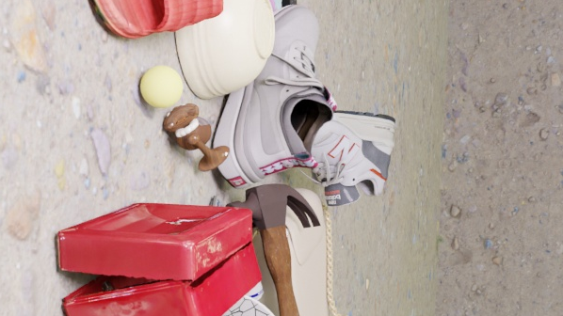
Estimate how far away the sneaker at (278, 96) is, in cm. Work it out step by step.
Edge pixels: (304, 7), (248, 187)
Physical size parallel to the image plane ≈ 22.3 cm
Size in pixels = sqrt((304 - 248)^2 + (187 - 7)^2) = 189 px
Focal length ≈ 860 px
Distance from the camera = focal length * physical size / size in pixels = 860 * 22.3 / 189 = 101.5 cm
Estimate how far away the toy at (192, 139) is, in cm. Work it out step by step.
Edge pixels: (172, 108), (221, 163)
Physical size parallel to the image plane ≈ 7.7 cm
Size in pixels = sqrt((221 - 172)^2 + (163 - 108)^2) = 74 px
Distance from the camera = focal length * physical size / size in pixels = 860 * 7.7 / 74 = 89.5 cm
